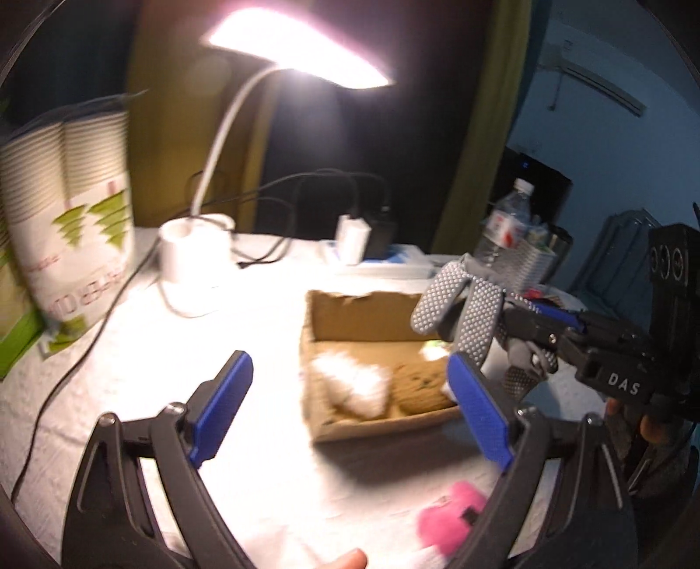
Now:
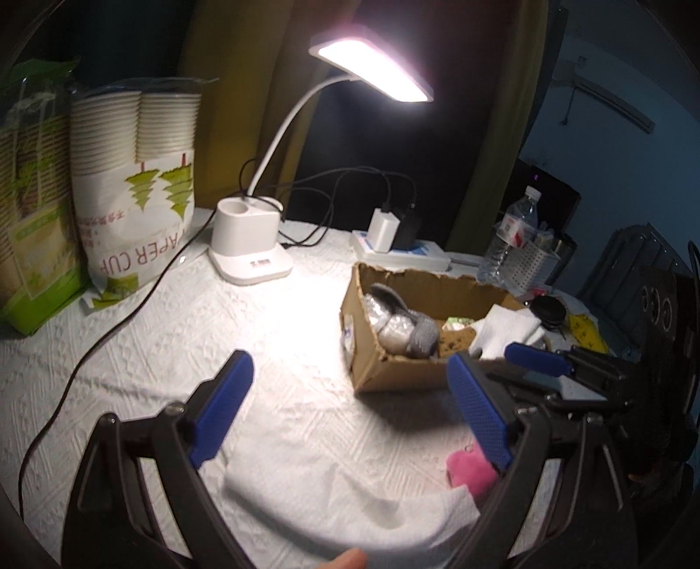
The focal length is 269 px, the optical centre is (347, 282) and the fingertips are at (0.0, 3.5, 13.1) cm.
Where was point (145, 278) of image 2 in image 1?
[93, 317]
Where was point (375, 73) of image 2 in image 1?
[312, 58]
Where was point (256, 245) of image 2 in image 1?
[205, 270]
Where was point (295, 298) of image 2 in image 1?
[250, 328]
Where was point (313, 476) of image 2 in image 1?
[262, 537]
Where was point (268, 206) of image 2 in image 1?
[214, 226]
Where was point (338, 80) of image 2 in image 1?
[266, 73]
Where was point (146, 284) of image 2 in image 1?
[96, 323]
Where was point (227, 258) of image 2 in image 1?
[176, 287]
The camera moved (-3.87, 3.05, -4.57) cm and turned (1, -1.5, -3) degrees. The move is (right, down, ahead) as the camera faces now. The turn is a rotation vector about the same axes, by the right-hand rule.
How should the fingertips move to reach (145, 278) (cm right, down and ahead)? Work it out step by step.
In image 1: (93, 317)
Lens distortion: too large to triangulate
Depth ~ 23.1 cm
Right of the camera ~ -22.0 cm
Down from the camera ~ -0.4 cm
Offset = (right, down, depth) - fingertips = (-22.0, -0.4, 23.1) - (0.0, 3.5, 13.1) = (-22.0, -3.9, 10.0) cm
Between the fingers? no
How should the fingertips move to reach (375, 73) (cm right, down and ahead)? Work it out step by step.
In image 1: (312, 58)
Lens distortion: too large to triangulate
Depth ~ 17.3 cm
Right of the camera ~ 2.3 cm
Down from the camera ~ -17.5 cm
Offset = (right, down, depth) - fingertips = (2.3, -17.5, 17.3) - (0.0, 3.5, 13.1) = (2.3, -21.0, 4.2) cm
Between the fingers? no
